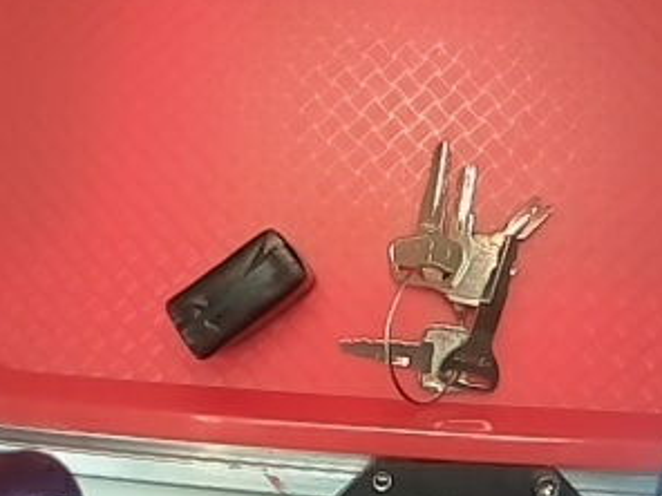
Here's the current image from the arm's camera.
**Question:** For this image, determine the depth of the spot at pixel (142, 32). Measure in cm. A rough figure will do. Leave out the unit.
**Answer:** 29

**Question:** How far back from the lens is the small matte black rectangular box at (235, 289) in cm? A rough figure will do. Leave out the unit.
**Answer:** 24

**Question:** Has the spot at pixel (260, 121) got more than 20cm of space between it and the camera? Reply YES or NO.
**Answer:** YES

**Question:** depth of the spot at pixel (475, 307)
Measure in cm. A rough figure will do. Leave out the unit.
**Answer:** 27

**Question:** Tell me how far into the scene the spot at pixel (289, 179) sits, measured from the camera. Measure in cm. A rough figure will do. Leave out the unit.
**Answer:** 29

**Question:** How far does the camera sit from the spot at pixel (240, 376) in cm? A rough figure will do. Leave out the unit.
**Answer:** 28

